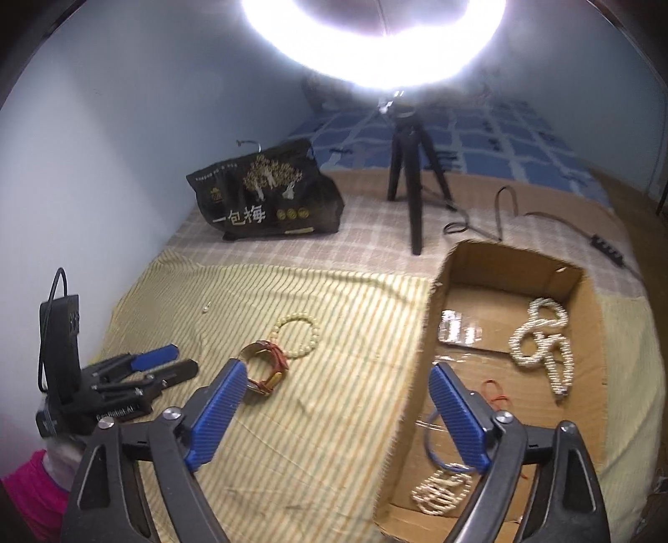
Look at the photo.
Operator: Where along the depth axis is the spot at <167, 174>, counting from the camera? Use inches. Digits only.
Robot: 19
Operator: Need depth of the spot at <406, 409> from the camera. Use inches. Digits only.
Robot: 6
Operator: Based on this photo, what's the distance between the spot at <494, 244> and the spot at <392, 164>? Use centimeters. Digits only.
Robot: 19
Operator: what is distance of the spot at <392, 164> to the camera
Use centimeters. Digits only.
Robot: 33
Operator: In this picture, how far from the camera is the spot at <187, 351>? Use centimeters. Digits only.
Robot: 31
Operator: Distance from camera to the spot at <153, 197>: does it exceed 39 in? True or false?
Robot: False
